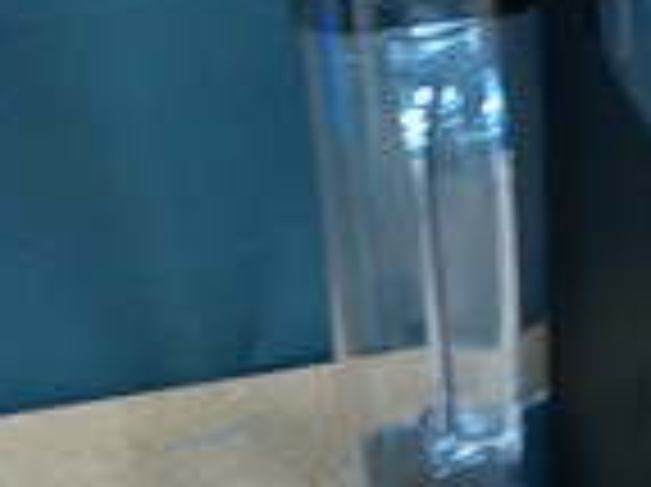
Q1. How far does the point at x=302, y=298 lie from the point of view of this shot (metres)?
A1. 0.717 metres

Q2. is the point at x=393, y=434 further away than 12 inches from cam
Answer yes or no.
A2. yes

